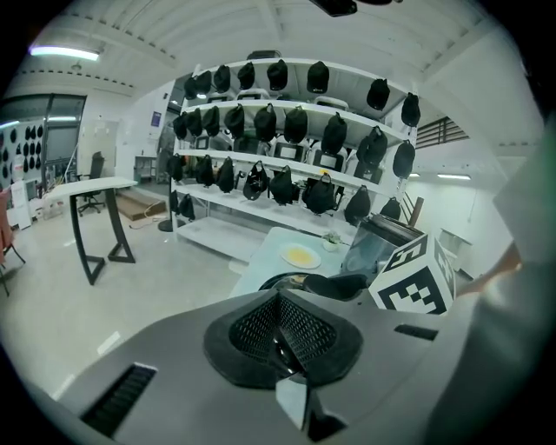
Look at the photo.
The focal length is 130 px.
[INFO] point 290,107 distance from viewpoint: 71.3 centimeters.
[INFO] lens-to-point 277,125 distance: 110.0 centimeters.
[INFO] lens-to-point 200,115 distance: 85.0 centimeters.
